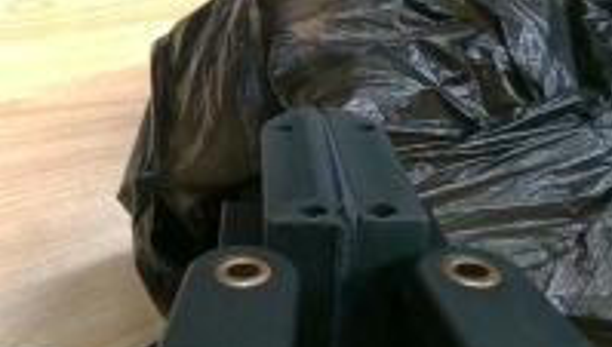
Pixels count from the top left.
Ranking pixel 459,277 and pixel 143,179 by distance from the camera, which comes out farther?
pixel 143,179

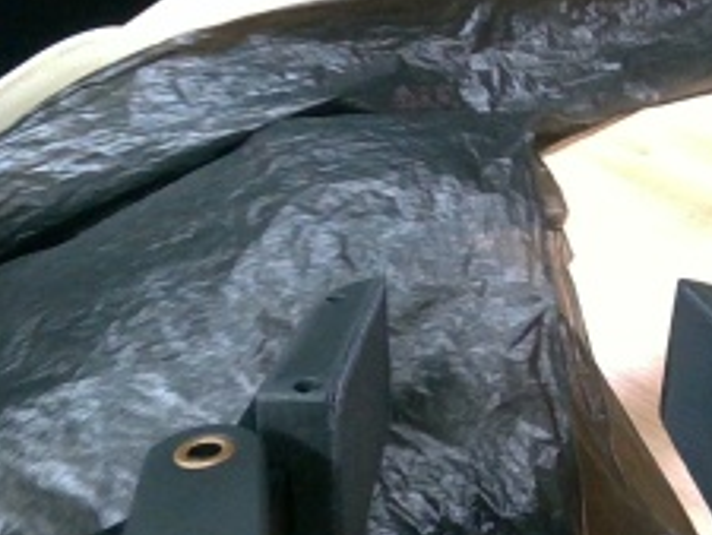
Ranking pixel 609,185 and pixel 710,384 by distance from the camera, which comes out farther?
pixel 609,185

